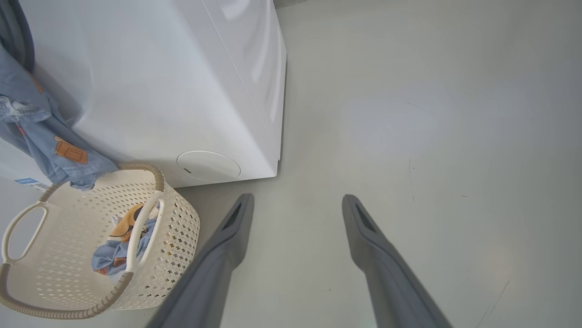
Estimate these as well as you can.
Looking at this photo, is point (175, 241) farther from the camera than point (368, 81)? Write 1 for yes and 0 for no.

0

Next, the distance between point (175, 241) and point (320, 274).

About 0.227 m.

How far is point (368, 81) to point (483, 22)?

About 0.324 m.

